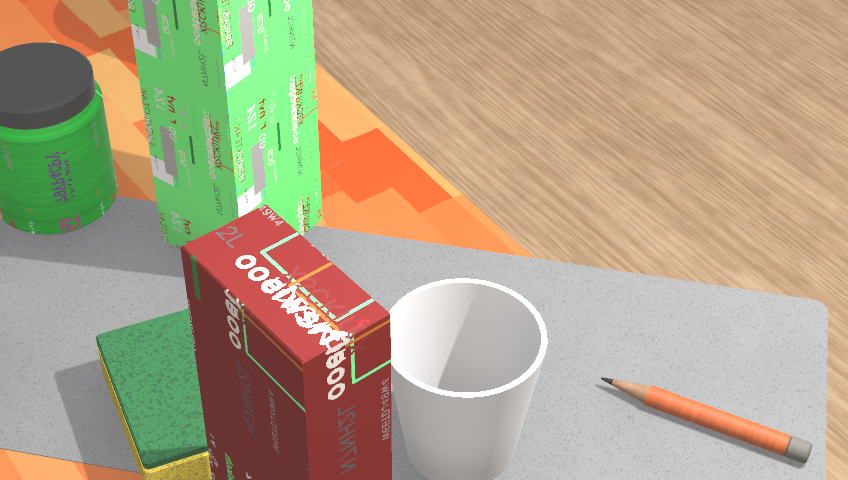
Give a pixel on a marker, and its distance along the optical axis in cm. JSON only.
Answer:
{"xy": [717, 420], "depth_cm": 78.4}

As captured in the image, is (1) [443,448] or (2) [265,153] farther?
(2) [265,153]

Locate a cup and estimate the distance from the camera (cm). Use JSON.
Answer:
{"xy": [465, 358], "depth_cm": 78.1}

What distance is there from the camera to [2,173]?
2.846 ft

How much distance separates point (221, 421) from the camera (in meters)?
0.675

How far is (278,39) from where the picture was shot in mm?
797

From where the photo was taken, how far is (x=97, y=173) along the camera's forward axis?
2.907 ft

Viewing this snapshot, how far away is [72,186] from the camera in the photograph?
34.48 inches

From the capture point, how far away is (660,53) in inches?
92.53

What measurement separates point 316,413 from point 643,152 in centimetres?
162.2

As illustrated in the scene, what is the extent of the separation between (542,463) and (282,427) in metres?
0.201

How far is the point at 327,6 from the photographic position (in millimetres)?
2440

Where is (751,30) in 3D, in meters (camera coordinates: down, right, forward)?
(-0.337, 0.526, 2.400)

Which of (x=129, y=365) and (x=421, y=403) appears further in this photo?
(x=129, y=365)

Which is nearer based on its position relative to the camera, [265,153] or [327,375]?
[327,375]

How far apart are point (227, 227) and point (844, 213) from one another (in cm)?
158.7

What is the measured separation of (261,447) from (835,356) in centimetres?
135.3

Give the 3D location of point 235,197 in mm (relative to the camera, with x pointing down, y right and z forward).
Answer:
(-23, -104, 826)

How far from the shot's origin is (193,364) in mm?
781
